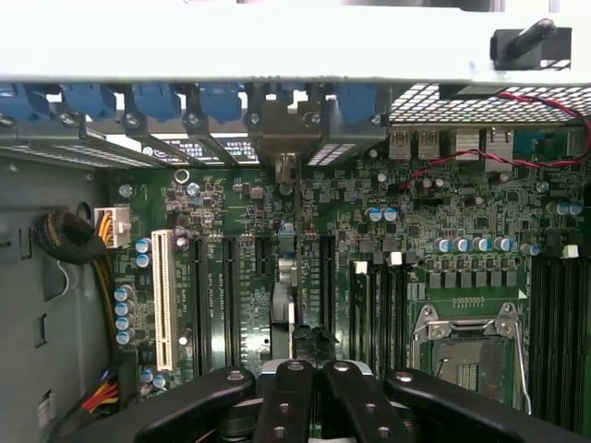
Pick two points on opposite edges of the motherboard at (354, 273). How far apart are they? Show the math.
True size: about 31.0 cm
Edges: (114, 262), (584, 284)
Size in pixels = sqrt((584 - 114)^2 + (284 - 262)^2) = 471 px
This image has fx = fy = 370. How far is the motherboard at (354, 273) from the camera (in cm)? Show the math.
Distance from the camera = focal length * true size / size in pixels = 370 * 31.0 / 471 = 24.4 cm
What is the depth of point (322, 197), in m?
0.233
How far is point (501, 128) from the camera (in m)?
0.205
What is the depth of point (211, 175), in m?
0.229
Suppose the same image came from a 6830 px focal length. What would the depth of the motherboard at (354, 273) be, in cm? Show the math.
Distance from the camera = focal length * true size / size in pixels = 6830 * 31.0 / 471 = 449.5 cm
